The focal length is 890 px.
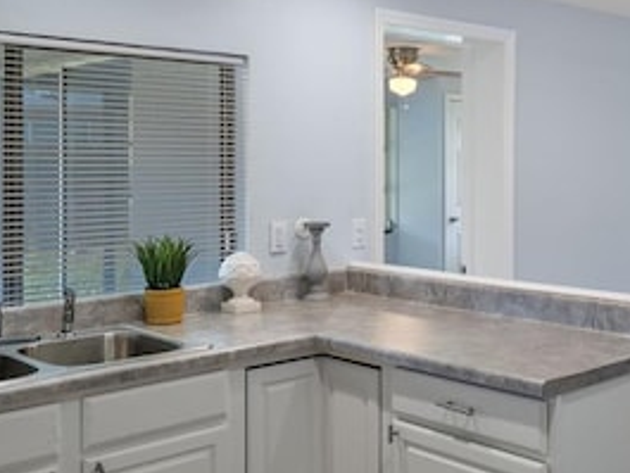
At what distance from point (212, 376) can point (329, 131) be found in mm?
1331

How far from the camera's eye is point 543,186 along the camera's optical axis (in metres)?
4.31

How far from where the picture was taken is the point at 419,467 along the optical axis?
2.34 m

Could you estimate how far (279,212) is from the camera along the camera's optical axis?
340 centimetres

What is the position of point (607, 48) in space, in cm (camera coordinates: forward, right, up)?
(457, 155, 101)

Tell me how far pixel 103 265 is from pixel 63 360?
1.23 ft

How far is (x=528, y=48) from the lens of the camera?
4224mm

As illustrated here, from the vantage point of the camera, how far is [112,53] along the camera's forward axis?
3.07m

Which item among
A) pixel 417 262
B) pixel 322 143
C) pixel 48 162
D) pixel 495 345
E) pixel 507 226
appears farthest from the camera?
pixel 417 262

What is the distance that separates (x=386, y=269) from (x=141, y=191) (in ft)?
3.00

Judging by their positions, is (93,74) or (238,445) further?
(93,74)

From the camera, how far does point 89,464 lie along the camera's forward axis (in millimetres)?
2305

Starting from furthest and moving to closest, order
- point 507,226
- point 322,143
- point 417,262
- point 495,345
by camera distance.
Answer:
point 417,262 > point 507,226 > point 322,143 > point 495,345

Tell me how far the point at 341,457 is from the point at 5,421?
2.95 feet

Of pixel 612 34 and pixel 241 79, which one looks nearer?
pixel 241 79

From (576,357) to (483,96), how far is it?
2.30m

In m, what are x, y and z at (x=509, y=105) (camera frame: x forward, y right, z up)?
(4.14, 0.92, 0.62)

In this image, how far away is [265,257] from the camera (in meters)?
3.37

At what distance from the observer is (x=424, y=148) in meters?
6.86

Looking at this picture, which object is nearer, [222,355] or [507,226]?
[222,355]

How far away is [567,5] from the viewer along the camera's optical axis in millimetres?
4364

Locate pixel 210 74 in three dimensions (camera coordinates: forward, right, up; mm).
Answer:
(3306, -358, 577)

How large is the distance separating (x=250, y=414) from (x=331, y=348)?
0.29m
